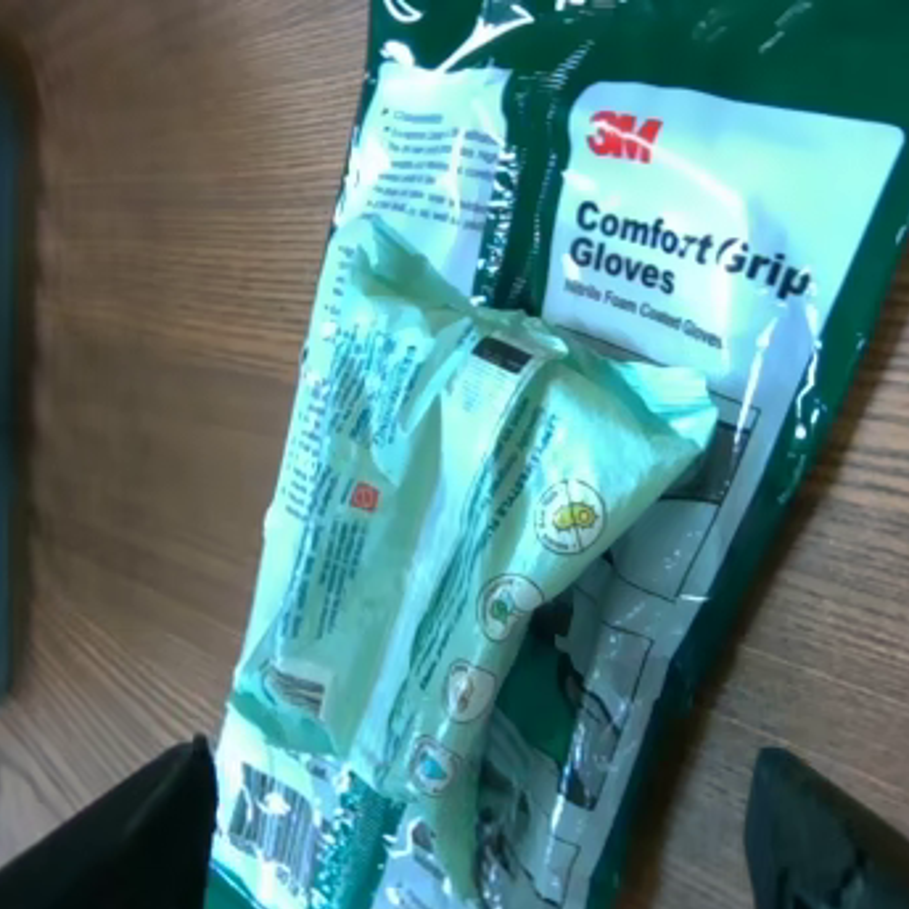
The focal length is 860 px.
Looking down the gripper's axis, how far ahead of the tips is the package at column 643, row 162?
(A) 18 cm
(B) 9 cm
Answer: B
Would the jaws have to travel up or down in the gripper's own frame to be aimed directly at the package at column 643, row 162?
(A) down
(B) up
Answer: B
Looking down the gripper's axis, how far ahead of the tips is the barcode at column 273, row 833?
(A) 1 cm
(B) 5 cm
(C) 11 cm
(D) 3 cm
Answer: C
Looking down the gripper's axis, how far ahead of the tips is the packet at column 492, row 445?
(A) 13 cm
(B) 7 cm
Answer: B
